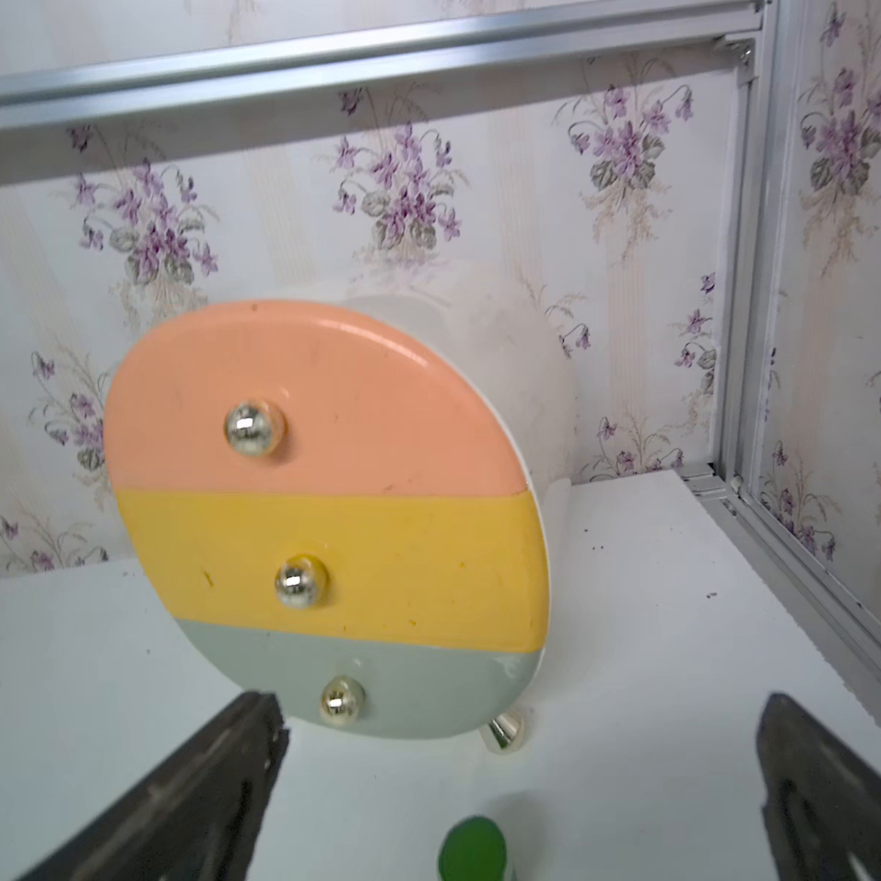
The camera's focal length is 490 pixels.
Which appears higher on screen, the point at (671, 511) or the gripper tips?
the point at (671, 511)
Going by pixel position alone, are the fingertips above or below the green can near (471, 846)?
above
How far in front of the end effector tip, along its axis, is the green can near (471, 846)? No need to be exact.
6 centimetres
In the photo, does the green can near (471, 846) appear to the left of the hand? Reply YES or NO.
YES
